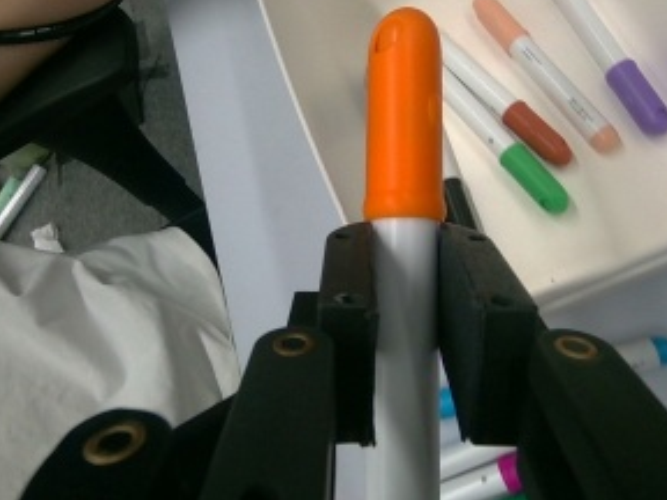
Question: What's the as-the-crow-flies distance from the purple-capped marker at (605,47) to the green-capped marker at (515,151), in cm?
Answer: About 8.3 centimetres.

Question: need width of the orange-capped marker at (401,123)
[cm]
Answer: About 1.6 centimetres.

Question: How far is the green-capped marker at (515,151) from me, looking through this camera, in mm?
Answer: About 289 millimetres.

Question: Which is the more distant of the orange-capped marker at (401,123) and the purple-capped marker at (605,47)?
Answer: The purple-capped marker.

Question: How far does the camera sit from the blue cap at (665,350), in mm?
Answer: About 251 millimetres.

